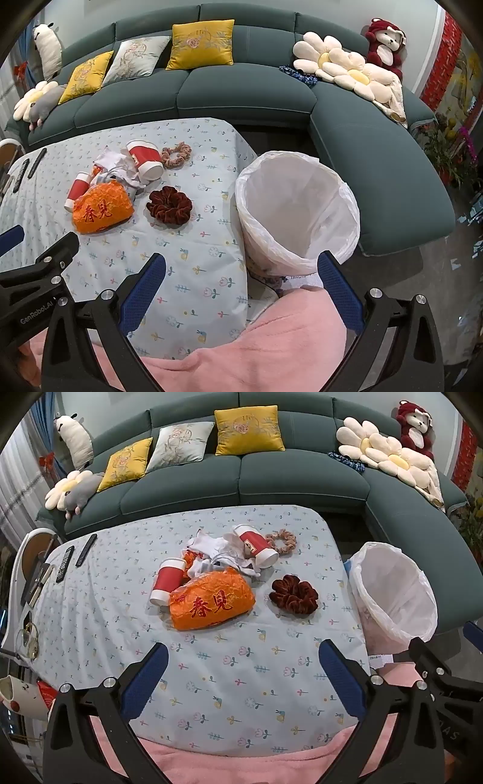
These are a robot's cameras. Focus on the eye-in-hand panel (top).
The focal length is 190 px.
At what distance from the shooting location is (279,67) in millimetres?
1038

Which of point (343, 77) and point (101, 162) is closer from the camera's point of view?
point (101, 162)

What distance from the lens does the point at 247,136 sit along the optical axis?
1.155 metres

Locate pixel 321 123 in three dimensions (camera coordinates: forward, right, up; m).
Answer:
(0.744, 0.356, 0.359)

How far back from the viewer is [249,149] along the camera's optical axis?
56.5cm

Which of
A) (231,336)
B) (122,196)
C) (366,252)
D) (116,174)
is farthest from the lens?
(366,252)

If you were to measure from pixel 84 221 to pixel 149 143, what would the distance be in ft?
0.722

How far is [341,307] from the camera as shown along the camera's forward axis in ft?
0.241

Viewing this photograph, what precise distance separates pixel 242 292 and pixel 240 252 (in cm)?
6.6

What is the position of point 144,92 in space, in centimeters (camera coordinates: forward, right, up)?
(74.8, -50.9, 57.4)

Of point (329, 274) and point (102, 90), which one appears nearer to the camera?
point (329, 274)

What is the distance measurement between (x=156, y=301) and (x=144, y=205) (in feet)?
0.612

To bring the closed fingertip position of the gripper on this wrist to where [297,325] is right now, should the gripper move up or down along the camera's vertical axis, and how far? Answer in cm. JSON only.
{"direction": "down", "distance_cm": 12.1}

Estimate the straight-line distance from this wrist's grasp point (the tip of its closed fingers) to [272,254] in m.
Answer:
0.155

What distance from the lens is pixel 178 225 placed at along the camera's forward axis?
12.53 inches

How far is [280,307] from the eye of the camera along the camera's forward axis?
0.778ft

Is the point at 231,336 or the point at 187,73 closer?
the point at 231,336

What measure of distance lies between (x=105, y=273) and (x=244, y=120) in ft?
2.901

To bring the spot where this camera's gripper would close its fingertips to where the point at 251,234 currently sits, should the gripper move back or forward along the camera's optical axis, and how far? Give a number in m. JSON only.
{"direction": "forward", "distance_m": 0.163}

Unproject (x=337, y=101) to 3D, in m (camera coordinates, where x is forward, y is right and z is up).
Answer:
(0.771, 0.487, 0.520)

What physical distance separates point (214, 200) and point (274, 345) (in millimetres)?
265

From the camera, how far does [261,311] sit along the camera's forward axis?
0.281 meters

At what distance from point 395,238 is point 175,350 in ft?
2.069

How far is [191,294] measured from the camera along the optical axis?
256 millimetres

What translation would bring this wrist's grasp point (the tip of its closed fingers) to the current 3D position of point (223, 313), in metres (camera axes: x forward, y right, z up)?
(0.115, -0.031, -0.127)

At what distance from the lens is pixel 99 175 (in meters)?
0.303

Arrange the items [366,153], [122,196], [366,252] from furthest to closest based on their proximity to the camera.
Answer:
[366,153]
[366,252]
[122,196]
